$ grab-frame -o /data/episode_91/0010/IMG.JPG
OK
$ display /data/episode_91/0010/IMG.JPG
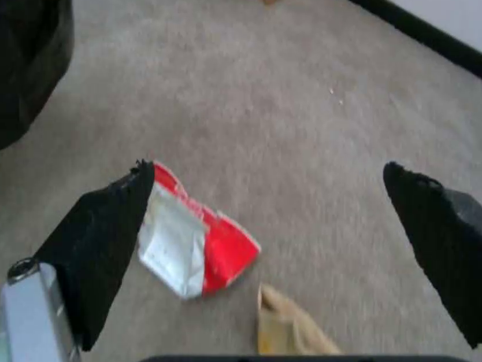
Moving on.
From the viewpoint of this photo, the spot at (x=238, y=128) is 46.5 centimetres away.
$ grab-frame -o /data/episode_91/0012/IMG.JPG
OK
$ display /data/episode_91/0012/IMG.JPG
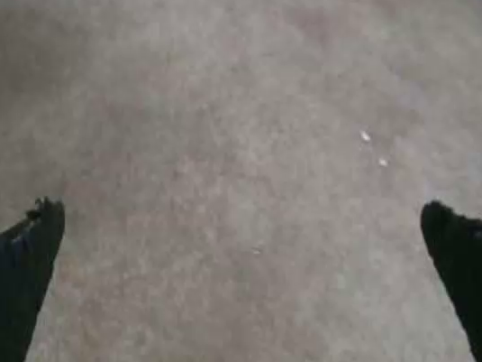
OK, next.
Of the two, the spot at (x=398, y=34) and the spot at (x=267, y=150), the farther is the spot at (x=398, y=34).
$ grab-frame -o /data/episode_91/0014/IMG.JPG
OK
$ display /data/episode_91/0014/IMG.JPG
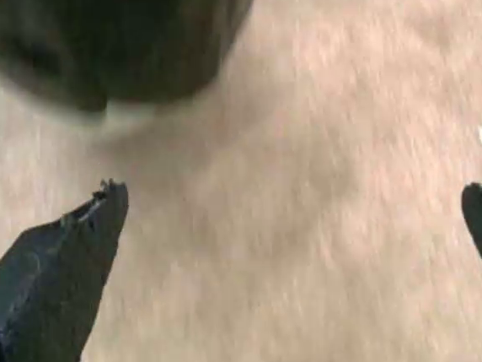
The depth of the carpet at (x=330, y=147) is 42.6 centimetres.
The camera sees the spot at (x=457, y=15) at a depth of 52.7 centimetres.
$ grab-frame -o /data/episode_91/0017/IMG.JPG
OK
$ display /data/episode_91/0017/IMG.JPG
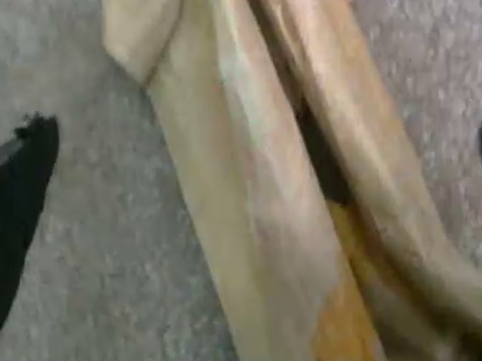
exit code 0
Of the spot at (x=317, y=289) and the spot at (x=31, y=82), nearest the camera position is the spot at (x=317, y=289).
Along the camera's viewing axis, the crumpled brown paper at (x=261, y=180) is 11.7 centimetres out.
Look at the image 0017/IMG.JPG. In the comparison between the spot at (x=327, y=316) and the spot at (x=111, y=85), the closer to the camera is the spot at (x=327, y=316).
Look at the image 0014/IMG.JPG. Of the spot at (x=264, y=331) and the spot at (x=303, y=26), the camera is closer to the spot at (x=264, y=331).
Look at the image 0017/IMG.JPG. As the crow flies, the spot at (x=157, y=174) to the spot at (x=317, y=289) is 6.0 centimetres.
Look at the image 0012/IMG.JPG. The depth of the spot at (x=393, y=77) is 54.8 centimetres.
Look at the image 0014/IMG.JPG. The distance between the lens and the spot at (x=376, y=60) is 49.2 centimetres.
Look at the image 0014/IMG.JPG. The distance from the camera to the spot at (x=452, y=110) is 44.0 centimetres.
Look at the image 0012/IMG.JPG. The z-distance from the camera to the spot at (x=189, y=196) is 35.8 centimetres.
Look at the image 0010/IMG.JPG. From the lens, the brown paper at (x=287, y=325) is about 25.8 centimetres away.
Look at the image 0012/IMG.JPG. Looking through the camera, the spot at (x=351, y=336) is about 32.4 centimetres away.
